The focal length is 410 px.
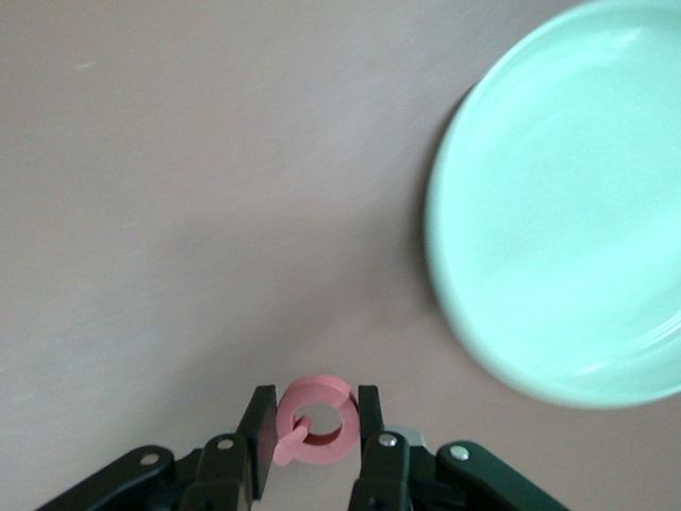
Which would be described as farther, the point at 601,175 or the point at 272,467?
the point at 272,467

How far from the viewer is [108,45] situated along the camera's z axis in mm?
201

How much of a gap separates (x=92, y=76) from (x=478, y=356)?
0.787 ft

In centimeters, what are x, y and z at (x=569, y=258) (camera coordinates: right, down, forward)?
(12.4, 0.1, 22.4)

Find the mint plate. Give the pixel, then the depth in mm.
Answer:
(564,213), 220 mm

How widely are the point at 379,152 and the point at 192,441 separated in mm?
194

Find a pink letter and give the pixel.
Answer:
[314,421]

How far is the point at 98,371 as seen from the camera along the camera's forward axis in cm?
22.7

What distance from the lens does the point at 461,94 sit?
21.1 cm

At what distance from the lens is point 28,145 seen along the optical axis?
0.207 meters

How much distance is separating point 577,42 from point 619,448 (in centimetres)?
23.3

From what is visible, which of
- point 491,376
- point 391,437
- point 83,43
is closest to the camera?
point 391,437

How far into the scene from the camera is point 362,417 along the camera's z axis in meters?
0.132

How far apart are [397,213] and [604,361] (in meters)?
0.143

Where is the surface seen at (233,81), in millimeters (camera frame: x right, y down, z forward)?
(-55, -88, 206)

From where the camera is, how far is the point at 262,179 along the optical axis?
0.704 ft

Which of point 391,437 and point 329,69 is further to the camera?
point 329,69

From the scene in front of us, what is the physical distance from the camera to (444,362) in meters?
0.234

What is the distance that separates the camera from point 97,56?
0.202 m
